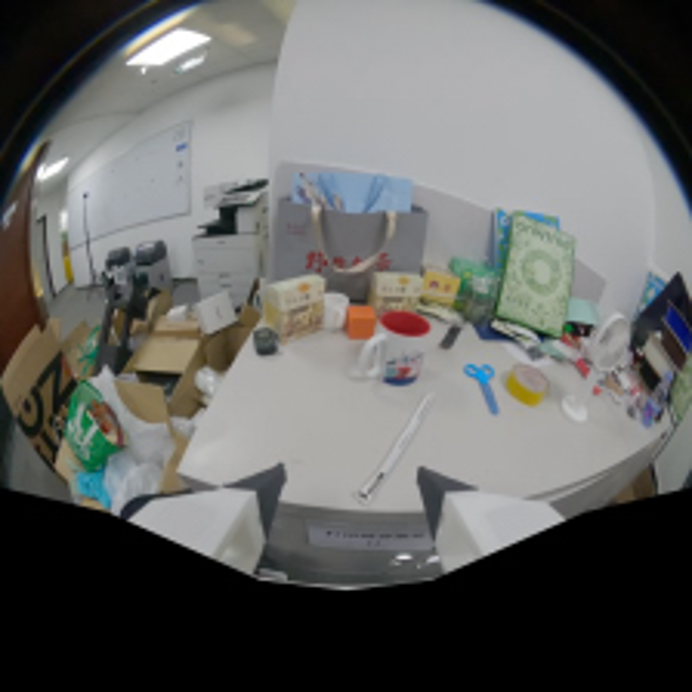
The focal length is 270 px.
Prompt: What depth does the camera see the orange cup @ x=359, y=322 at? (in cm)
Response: From the lens, the orange cup @ x=359, y=322 is about 51.5 cm away.

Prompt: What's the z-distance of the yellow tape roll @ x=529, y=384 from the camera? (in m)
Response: The yellow tape roll @ x=529, y=384 lies at roughly 0.385 m from the camera.

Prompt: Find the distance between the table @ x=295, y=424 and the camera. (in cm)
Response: The distance between the lens and the table @ x=295, y=424 is 34.8 cm.

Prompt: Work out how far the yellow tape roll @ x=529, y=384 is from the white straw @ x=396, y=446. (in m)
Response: A string stretched from the yellow tape roll @ x=529, y=384 to the white straw @ x=396, y=446 would measure 0.269 m.

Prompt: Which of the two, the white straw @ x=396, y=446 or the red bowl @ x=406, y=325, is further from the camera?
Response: Between the white straw @ x=396, y=446 and the red bowl @ x=406, y=325, the greater distance from the camera belongs to the red bowl.

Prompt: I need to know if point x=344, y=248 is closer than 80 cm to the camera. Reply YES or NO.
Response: YES

